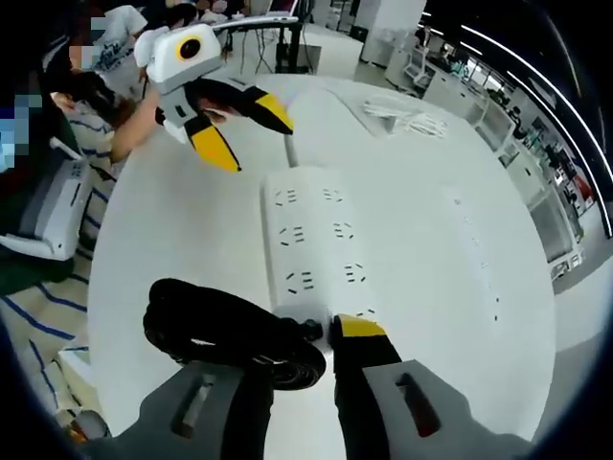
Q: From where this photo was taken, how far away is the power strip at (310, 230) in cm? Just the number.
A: 20.7
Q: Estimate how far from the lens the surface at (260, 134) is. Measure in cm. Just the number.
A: 32.0
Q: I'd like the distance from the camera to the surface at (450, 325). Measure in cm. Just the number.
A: 19.9
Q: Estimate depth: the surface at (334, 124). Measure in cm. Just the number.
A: 35.9
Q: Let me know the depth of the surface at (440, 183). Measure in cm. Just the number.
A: 32.1
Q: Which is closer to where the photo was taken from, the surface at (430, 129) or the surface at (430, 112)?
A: surface at (430, 129)
